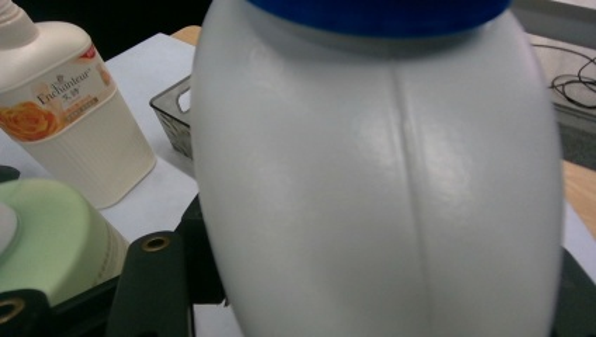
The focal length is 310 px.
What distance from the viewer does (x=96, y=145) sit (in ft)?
1.004

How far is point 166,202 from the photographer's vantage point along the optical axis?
35.6 cm

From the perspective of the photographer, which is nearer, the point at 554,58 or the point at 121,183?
the point at 121,183

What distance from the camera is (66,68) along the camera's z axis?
0.254 meters

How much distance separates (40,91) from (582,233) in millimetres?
534

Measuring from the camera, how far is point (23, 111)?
0.789 ft

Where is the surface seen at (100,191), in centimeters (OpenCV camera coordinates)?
(-21.6, 2.6, 33.3)

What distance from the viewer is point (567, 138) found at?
4.471ft

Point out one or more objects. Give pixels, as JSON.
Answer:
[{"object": "white bottle", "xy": [380, 174]}]

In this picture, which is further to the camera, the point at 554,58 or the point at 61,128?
the point at 554,58

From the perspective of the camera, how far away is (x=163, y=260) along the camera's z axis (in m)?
0.069

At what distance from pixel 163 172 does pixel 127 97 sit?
180 millimetres

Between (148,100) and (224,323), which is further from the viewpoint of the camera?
(148,100)

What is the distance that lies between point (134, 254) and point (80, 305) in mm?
15

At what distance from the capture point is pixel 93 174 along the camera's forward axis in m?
0.316

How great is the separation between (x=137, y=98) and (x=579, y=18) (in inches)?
66.97

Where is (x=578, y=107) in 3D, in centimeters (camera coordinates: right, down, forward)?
(130.0, -28.1, 140.4)

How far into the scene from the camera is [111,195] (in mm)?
346
